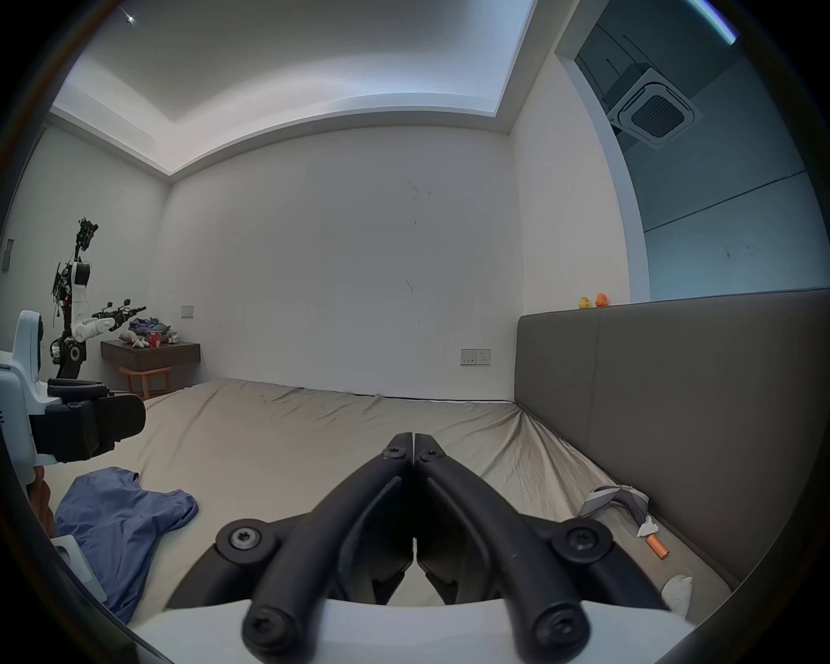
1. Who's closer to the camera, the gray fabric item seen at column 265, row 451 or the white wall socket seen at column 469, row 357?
The gray fabric item is closer.
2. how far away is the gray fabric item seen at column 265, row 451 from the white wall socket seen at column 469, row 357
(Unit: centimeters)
Roughly 112.2 centimeters in a straight line.
